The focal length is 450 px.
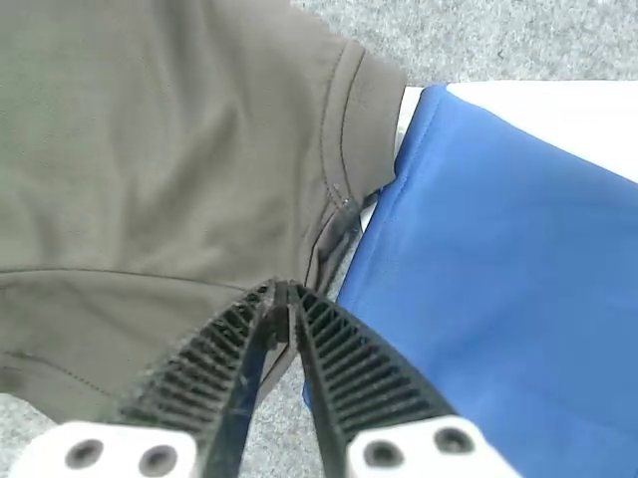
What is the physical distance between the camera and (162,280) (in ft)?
0.639

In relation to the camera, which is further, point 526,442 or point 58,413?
point 58,413

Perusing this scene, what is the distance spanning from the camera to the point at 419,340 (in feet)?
0.570

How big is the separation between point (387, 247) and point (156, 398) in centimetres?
11.1

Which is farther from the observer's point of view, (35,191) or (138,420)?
(35,191)

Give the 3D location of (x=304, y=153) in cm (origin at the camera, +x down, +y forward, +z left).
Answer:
(-3.4, 19.4, 0.4)

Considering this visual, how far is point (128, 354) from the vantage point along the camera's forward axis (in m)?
0.203

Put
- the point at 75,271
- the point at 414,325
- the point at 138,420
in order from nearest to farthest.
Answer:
the point at 138,420
the point at 414,325
the point at 75,271

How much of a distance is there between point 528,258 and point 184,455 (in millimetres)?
149

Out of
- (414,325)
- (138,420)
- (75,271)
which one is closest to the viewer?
(138,420)

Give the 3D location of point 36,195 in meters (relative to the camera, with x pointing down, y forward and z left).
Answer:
(-0.016, 0.191, 0.116)

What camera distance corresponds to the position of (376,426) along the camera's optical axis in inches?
3.20

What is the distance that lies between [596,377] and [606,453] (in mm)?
34

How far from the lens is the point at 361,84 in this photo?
0.620ft

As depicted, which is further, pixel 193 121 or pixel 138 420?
pixel 193 121

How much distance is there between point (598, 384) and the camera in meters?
0.184

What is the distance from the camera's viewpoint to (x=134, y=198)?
0.632ft

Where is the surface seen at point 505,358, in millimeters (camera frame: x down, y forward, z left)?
(50, 179, -76)

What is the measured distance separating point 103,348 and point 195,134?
10.3 cm

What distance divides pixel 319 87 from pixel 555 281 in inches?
4.89

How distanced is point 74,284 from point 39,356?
0.037 meters

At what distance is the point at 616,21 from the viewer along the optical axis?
0.206 meters

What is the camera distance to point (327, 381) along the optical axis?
92 millimetres
